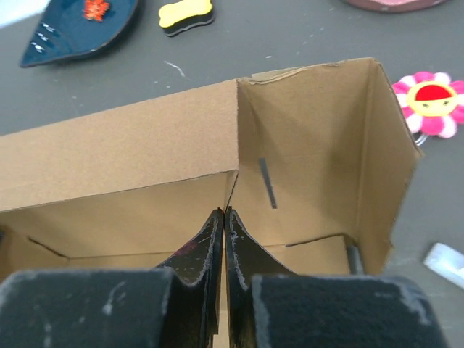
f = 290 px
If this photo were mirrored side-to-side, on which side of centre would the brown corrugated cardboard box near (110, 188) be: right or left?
right

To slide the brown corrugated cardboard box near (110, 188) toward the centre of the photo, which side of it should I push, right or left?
left

